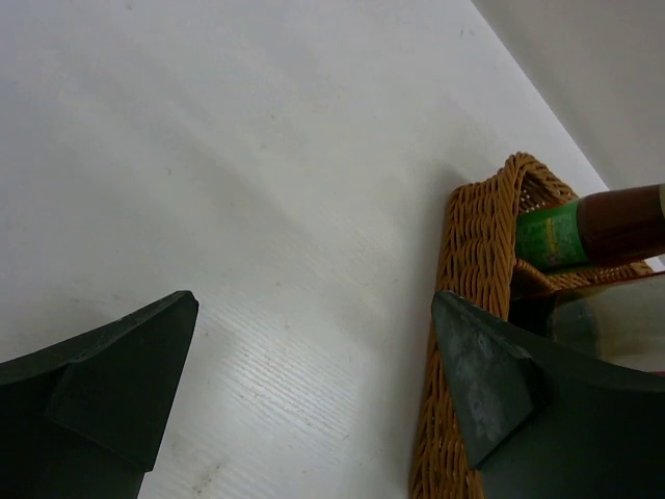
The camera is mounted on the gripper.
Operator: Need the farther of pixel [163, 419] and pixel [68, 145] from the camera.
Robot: pixel [68, 145]
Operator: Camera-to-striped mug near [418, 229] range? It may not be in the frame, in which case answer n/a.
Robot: n/a
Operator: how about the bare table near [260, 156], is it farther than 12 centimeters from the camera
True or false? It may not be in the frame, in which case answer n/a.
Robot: true
